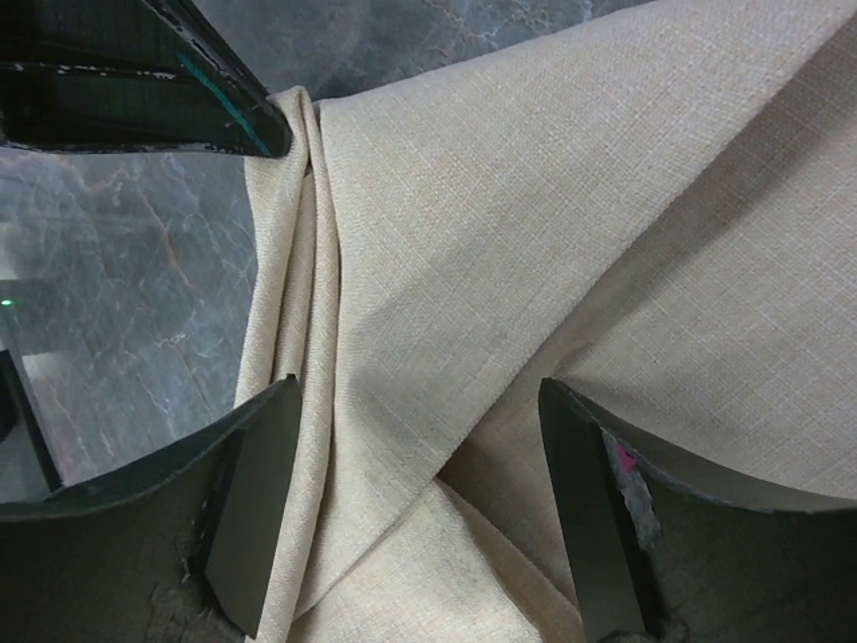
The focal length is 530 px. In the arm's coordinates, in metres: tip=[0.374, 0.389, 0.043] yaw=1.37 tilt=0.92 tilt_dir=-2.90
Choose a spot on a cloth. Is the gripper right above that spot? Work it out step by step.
Cloth: pixel (608, 206)
Spot straight below the gripper: (427, 392)
Error right in the picture: about 0.051 m
Error up in the picture: about 0.049 m
Picture right, in the arm's axes = (cos(yaw), sin(yaw)) = (cos(1.37), sin(1.37)) = (0.199, 0.980)
Picture up, in the arm's axes = (-sin(yaw), cos(yaw)) = (-0.980, 0.199)
Move = error right * picture right + error up * picture up = 0.051 * (0.199, 0.980) + 0.049 * (-0.980, 0.199) = (-0.038, 0.060) m
Goal = tip + move = (0.374, 0.389) + (-0.038, 0.060) = (0.336, 0.449) m
Length of the move = sqrt((-0.038)^2 + 0.060^2) = 0.071 m
Lined up (within 0.02 m)? 0.071 >= 0.02, so no
